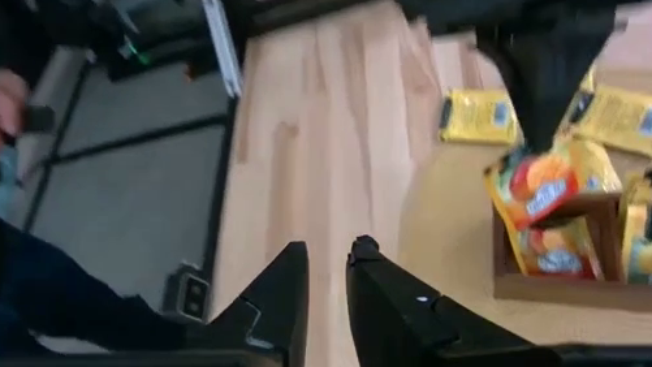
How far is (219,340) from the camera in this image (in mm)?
59

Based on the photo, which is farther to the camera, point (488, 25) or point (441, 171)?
point (441, 171)

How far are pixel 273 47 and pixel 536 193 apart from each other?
46.2 cm

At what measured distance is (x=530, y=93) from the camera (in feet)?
0.88

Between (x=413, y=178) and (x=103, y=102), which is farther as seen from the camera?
(x=103, y=102)

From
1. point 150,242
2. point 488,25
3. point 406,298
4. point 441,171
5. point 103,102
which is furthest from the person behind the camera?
point 103,102

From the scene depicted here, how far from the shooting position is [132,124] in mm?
2118

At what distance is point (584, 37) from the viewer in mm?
251

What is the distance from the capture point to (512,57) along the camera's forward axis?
272 millimetres

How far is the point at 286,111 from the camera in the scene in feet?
1.88

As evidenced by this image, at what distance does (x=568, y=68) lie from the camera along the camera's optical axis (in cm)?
26.0

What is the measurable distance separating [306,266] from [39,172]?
8.640 feet

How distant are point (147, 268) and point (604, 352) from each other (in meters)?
1.76

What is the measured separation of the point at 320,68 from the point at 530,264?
370 mm

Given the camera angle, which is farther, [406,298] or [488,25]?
[488,25]

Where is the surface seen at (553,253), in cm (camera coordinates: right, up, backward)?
(18.3, -5.7, -35.4)

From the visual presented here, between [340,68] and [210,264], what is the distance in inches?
12.15

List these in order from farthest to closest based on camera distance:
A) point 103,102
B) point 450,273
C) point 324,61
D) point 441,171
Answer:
1. point 103,102
2. point 324,61
3. point 441,171
4. point 450,273

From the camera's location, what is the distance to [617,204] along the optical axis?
0.34 m

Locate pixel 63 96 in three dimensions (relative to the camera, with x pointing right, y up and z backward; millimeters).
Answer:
(-1635, 539, -2511)

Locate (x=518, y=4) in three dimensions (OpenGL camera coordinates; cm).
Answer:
(10.4, 9.7, -24.0)

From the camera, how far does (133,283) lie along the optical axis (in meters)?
1.60

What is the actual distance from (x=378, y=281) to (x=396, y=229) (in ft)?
1.19
